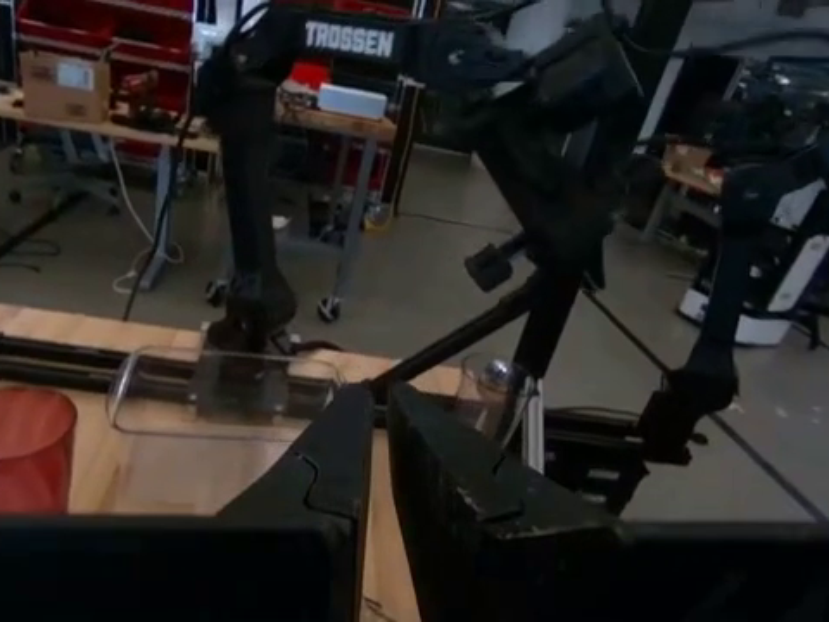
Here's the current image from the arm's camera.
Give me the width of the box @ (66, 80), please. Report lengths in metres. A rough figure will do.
~0.4 m.

